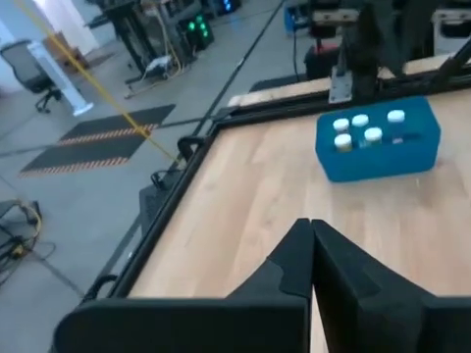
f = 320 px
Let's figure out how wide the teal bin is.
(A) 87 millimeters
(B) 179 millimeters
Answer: (B) 179 millimeters
